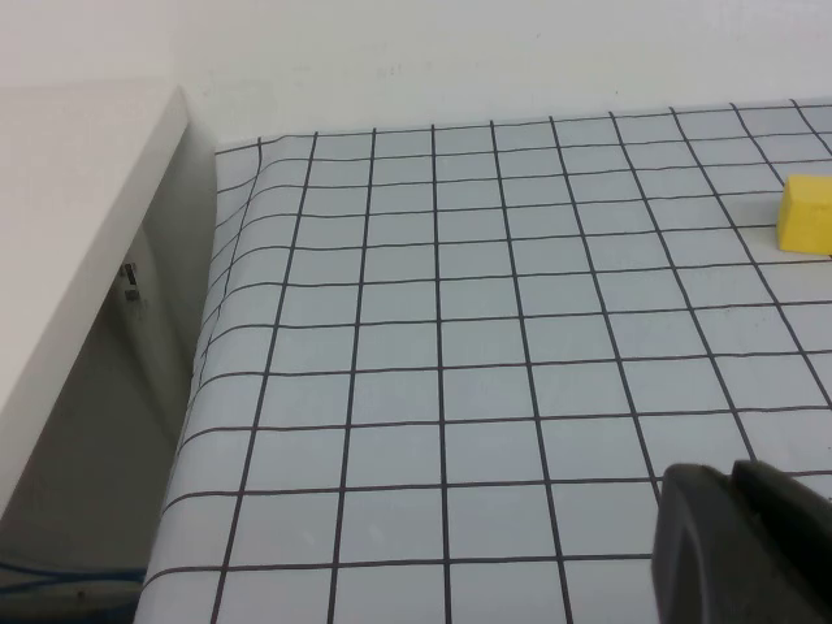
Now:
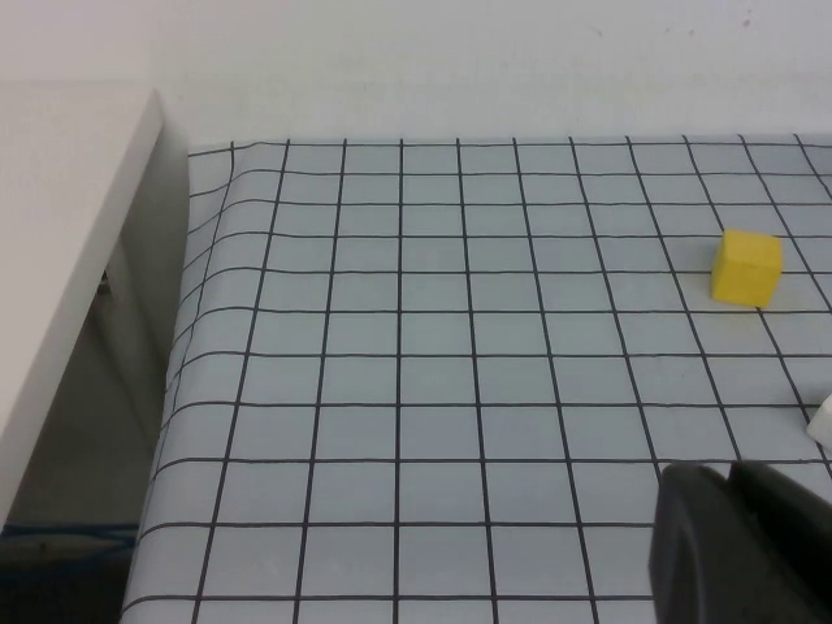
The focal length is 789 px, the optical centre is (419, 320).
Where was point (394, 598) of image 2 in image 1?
[445, 562]
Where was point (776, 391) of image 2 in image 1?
out of view
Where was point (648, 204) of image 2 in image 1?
[699, 167]
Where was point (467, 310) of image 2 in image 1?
[510, 274]
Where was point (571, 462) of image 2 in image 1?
[638, 416]
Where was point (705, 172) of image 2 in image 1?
[758, 134]
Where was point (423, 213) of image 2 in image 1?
[458, 189]
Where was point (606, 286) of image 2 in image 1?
[661, 244]
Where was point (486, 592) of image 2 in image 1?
[551, 553]
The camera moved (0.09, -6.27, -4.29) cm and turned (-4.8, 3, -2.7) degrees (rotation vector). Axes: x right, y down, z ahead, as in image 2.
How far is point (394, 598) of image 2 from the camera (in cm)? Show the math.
Match in image 1: (445, 562)
Lens distortion: small
Corrected for the turn = (445, 562) rotated by (4.8, -3, 2.7) degrees = (394, 491)
Parallax in y = 491 - 598 = -107 px
Pixels from centre = 491 - 320 = 171 px
Depth = (focal length * move down - pixels from centre * move ahead) / parallax = (789 * (-6.27) - 171 * (-4.29)) / (-107) = (-4947.03 - (-733.59)) / (-107) = -4213.44 / (-107) = 39.4 cm
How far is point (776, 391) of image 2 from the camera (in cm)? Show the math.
Match in image 1: out of view, so can't triangulate
Depth by eye ~ 49.8 cm
